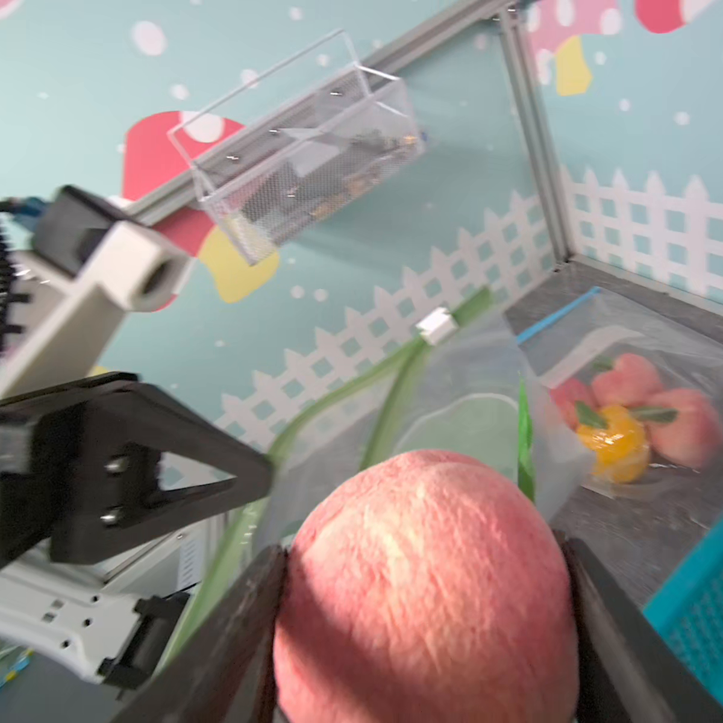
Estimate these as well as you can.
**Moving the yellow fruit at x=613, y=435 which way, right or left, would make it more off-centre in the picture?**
Right

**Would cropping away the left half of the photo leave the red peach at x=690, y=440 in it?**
Yes

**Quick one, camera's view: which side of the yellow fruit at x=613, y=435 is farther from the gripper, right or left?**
Right

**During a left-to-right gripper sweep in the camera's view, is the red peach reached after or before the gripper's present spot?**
After

